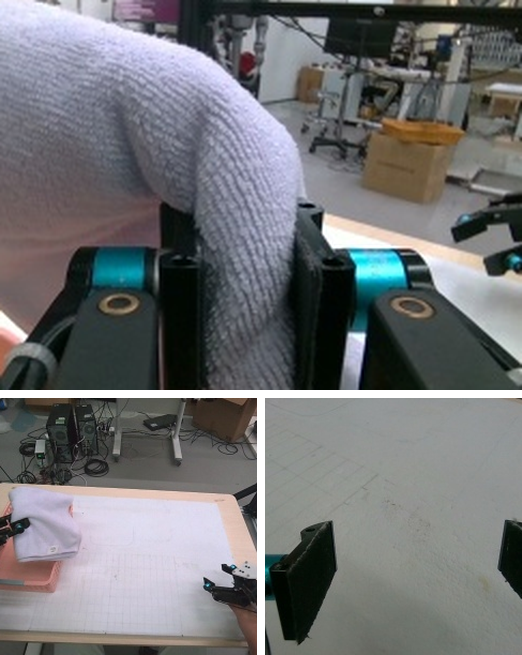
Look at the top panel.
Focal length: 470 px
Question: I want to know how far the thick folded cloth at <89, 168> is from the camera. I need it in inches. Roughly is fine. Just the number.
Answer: 3

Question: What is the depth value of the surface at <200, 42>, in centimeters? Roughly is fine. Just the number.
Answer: 152

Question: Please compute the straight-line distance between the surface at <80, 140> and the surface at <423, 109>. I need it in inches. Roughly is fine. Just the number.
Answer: 154

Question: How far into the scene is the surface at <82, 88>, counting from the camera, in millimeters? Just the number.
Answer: 87

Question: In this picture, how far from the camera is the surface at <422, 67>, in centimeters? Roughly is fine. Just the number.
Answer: 442

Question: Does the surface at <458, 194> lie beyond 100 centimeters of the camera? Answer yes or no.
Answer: Yes.

